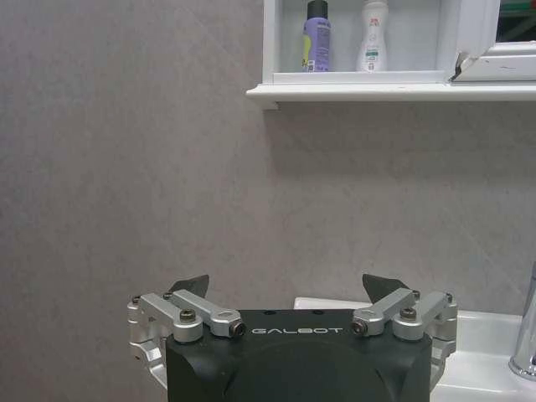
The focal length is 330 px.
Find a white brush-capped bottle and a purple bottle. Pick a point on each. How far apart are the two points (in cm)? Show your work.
White brush-capped bottle: pixel (373, 52), depth ≈ 53.2 cm
Purple bottle: pixel (316, 28), depth ≈ 52.7 cm
Difference across the image ≈ 9.9 cm
Depth difference = 53.2 - 52.7 = 0.5 cm
Distance = √(difference across the image² + depth difference²) = √(9.9² + 0.5²) = 9.9 cm
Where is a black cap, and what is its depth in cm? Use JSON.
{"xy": [315, 12], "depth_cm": 53.0}
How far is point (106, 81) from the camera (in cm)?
67.4
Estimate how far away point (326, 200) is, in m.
0.631
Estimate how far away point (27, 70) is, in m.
0.698
